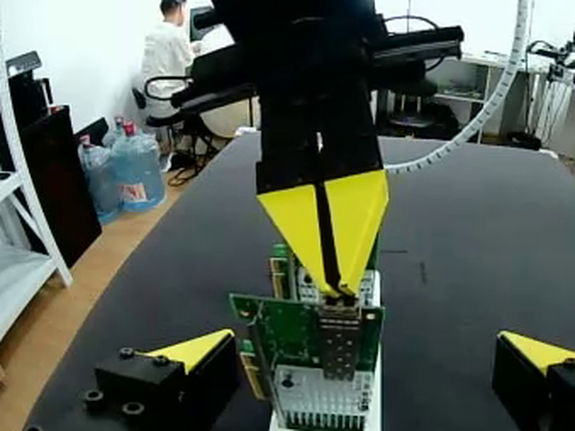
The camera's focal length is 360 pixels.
Quick sanity check: point (139,41) more than 4 ft out from the camera?
a: Yes b: No
=> a
Point (470,65) closer than 10 ft to the lens?
a: No b: Yes
=> b
Which is the closer of the two, point (567,323) or point (572,109)?
a: point (567,323) b: point (572,109)
=> a
Order point (426,270) and point (122,360) by distance to the camera: which is closest?
a: point (122,360) b: point (426,270)
=> a
Range to point (484,63)?
a: 6.6 ft b: 13.0 ft
=> a
